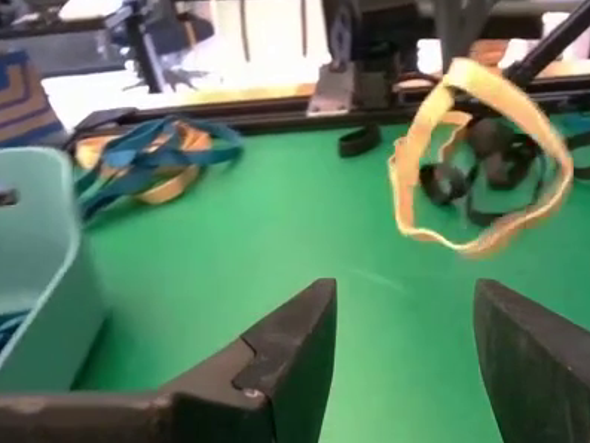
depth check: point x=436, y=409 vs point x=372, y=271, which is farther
Point x=372, y=271.
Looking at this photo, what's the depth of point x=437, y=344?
29.5 cm.
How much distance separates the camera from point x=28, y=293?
39.3 cm.
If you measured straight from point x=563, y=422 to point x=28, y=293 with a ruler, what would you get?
40.6 cm.
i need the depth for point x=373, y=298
33.8 cm.
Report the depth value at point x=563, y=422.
6.4 cm.
